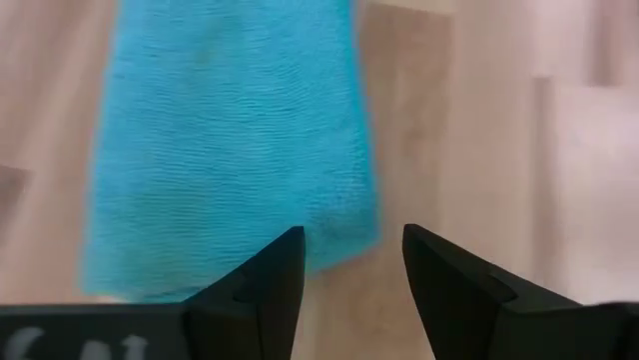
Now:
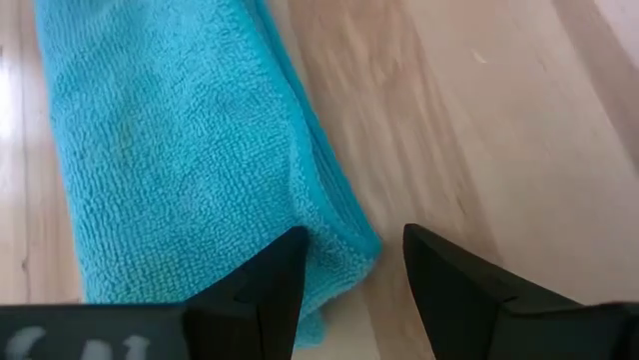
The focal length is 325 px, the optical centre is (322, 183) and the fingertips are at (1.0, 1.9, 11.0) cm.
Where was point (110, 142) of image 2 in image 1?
[185, 57]
